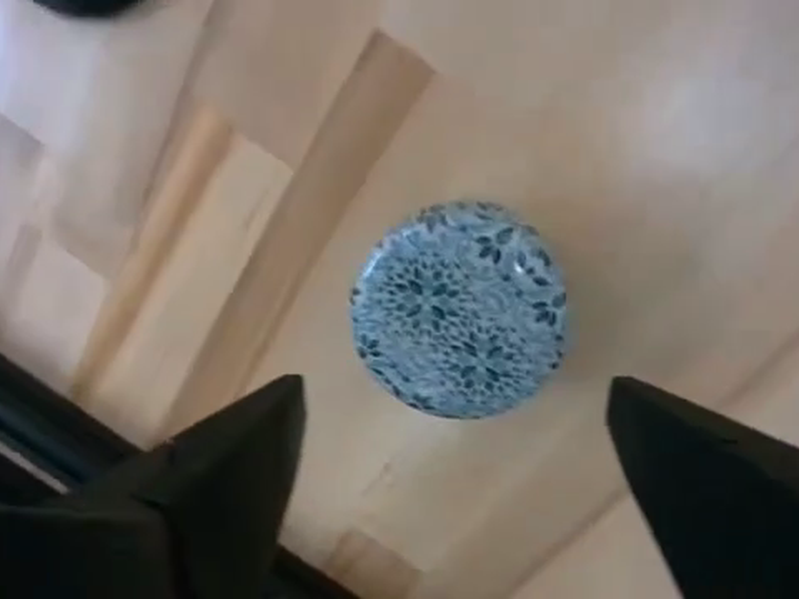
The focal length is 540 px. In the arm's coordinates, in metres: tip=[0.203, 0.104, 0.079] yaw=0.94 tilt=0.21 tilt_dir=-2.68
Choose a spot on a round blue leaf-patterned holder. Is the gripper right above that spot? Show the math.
Round blue leaf-patterned holder: pixel (460, 288)
Going straight down, the gripper lands at: (476, 335)
Offset right in the image ≈ -0.004 m
Offset up in the image ≈ 0.013 m
Image right, in the arm's axes = (cos(yaw), sin(yaw)) = (cos(0.94), sin(0.94)) = (0.590, 0.808)
Image up, in the arm's axes = (-sin(yaw), cos(yaw)) = (-0.808, 0.590)
Move = offset right × image right + offset up × image up = -0.004 × (0.590, 0.808) + 0.013 × (-0.808, 0.590) = (-0.013, 0.004) m
Target = tip + move = (0.203, 0.104) + (-0.013, 0.004) = (0.190, 0.108) m
Length of the move = √((-0.013)² + 0.004²) = 0.014 m
Lined up (within 0.02 m)? 0.014 < 0.02, so yes
